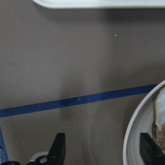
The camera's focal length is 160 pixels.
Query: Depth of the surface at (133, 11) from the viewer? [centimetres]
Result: Depth: 17.9 centimetres.
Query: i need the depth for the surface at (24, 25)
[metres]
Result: Approximately 0.174 metres.
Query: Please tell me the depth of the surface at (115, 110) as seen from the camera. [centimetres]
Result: Around 19.7 centimetres.
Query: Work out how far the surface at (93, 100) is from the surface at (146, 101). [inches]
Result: I get 2.4 inches.
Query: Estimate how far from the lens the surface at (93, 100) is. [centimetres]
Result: 19.3 centimetres or so.
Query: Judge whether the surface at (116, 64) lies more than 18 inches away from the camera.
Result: nope
